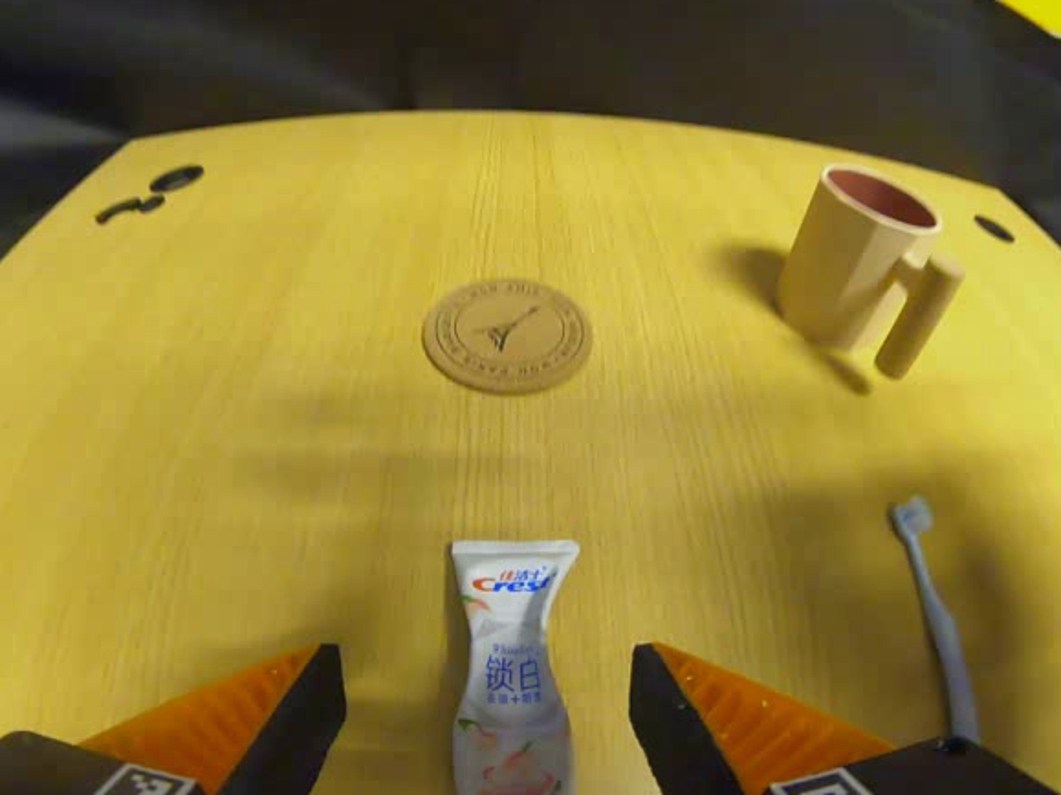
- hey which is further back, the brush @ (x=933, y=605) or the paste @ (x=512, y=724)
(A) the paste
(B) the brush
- (B)
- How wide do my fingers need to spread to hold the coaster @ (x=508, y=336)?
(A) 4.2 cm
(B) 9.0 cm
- (B)
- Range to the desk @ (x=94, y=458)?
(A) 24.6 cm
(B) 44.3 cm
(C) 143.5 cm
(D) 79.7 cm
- (A)
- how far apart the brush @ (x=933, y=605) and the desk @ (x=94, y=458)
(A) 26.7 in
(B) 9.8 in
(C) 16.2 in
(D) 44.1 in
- (C)
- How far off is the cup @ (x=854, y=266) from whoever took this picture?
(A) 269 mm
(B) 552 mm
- (A)
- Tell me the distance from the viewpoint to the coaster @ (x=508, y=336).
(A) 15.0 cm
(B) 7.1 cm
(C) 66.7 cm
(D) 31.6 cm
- (D)
